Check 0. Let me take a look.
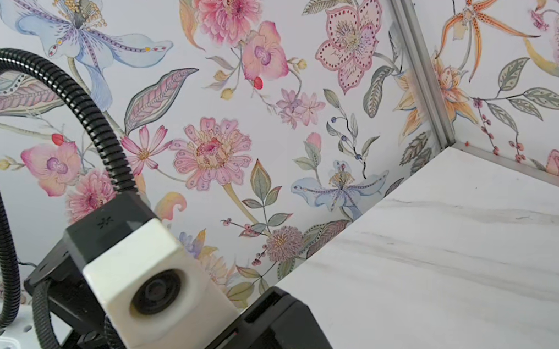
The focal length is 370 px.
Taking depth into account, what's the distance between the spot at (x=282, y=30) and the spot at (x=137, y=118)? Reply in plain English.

The distance is about 30.9 cm.

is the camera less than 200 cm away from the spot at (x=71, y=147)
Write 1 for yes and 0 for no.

1

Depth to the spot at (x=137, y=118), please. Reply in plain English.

Looks like 69.5 cm.

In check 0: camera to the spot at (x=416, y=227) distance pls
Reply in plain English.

Depth: 69.7 cm.

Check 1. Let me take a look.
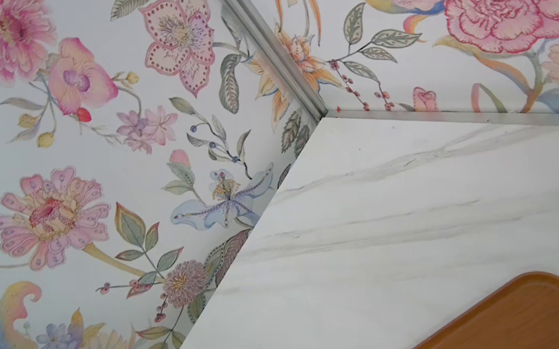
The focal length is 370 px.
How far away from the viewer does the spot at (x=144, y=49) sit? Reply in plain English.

About 66.7 cm from the camera.

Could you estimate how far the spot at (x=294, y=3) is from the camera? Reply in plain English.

Close to 66.1 cm.

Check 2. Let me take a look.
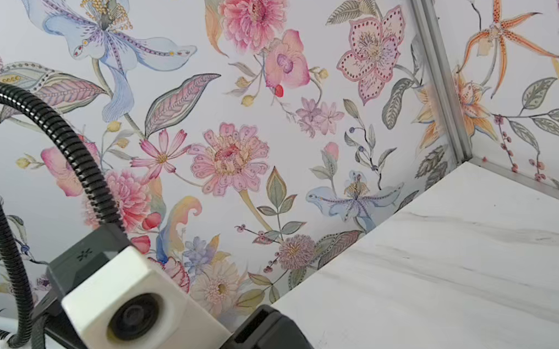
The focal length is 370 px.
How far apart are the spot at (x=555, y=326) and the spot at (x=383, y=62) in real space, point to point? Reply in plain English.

About 54.1 cm apart.

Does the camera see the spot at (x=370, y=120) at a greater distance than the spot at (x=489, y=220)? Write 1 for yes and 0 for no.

1

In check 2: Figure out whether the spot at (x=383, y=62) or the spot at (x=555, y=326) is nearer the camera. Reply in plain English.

The spot at (x=555, y=326) is closer to the camera.

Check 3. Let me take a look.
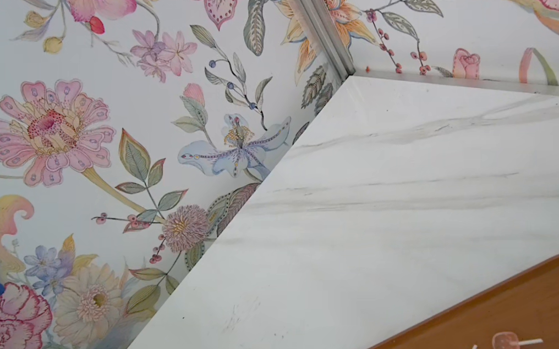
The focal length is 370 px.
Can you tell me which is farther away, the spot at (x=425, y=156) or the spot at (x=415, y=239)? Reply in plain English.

The spot at (x=425, y=156), by depth.

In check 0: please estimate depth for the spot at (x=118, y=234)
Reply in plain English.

Somewhere near 12.9 cm.

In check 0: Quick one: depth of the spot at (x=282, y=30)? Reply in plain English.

Looks like 72.7 cm.

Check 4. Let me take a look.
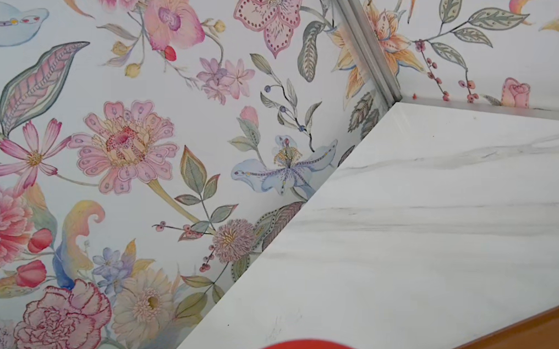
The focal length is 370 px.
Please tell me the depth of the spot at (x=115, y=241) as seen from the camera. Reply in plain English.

It's 65.5 cm away.

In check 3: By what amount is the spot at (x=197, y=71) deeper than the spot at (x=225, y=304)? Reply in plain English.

Looks like 10.8 cm.

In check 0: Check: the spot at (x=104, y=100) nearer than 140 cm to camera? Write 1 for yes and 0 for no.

1

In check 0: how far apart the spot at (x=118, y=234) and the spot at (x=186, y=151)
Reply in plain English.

That's roughly 62.2 cm.

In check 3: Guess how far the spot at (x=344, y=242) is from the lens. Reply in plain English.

Roughly 50.9 cm from the viewpoint.

